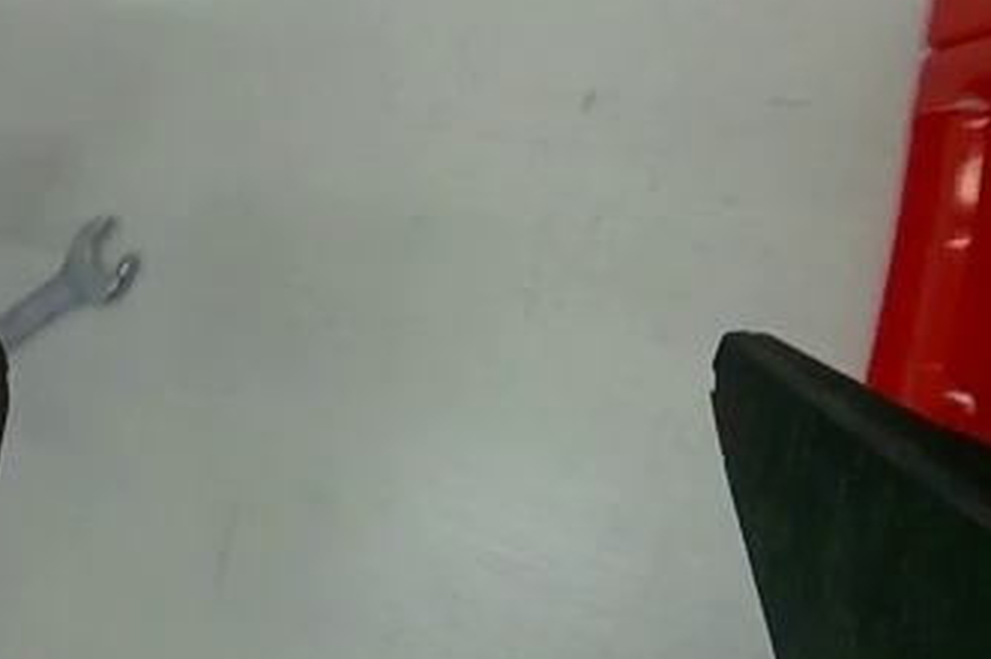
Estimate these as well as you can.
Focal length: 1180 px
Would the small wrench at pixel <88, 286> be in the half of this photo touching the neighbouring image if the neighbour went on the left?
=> yes
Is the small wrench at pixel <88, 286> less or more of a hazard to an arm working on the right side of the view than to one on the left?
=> less
